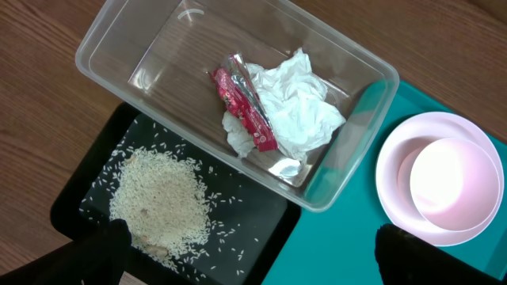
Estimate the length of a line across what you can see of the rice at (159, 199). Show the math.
Actual span ≈ 14.9 cm
Edge pixels: (127, 159), (194, 242)
Apparent span = √((194 - 127)² + (242 - 159)²) = 107 px
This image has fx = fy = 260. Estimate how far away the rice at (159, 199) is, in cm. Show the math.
Depth = focal length × actual span / apparent span = 260 × 14.9 / 107 = 36.2 cm
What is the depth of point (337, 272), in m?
0.363
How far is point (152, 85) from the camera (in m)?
0.366
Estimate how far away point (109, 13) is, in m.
0.274
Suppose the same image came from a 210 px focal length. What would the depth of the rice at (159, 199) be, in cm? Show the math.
Depth = focal length × actual span / apparent span = 210 × 14.9 / 107 = 29.2 cm
